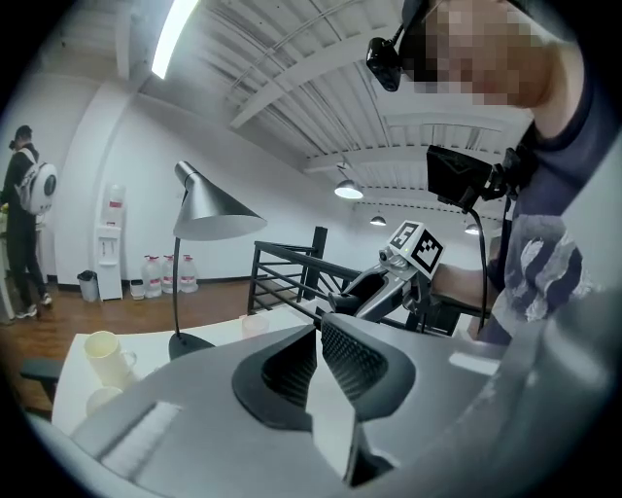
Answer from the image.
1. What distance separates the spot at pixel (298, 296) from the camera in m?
1.970
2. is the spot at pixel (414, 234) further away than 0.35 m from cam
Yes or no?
No
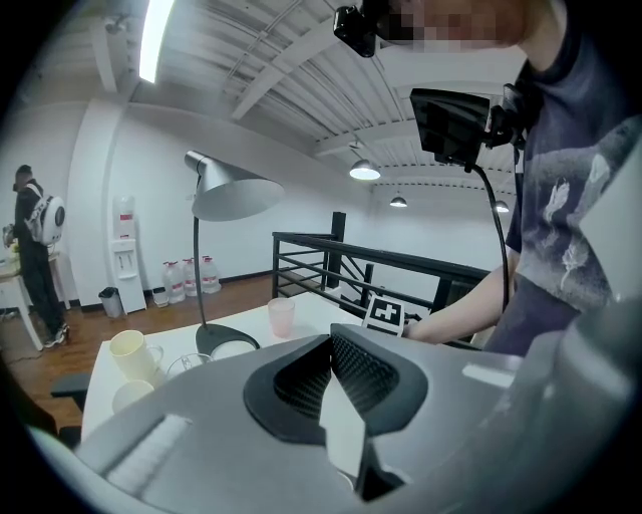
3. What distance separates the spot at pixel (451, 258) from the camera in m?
3.191
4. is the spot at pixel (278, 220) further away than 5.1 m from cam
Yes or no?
No
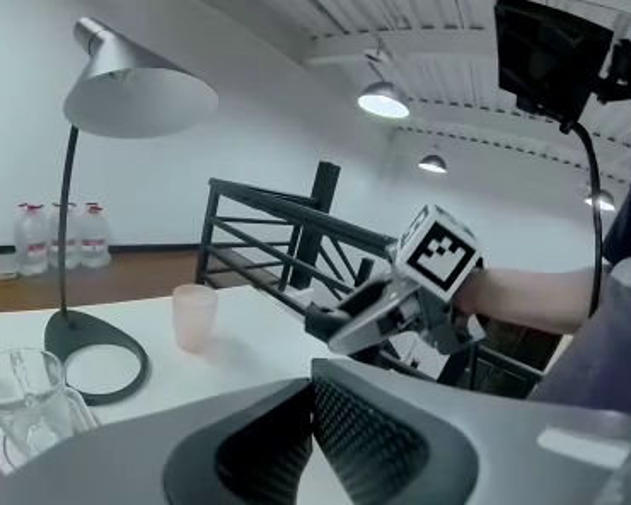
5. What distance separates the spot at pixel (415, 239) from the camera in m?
0.233
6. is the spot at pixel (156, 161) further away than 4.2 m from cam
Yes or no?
No
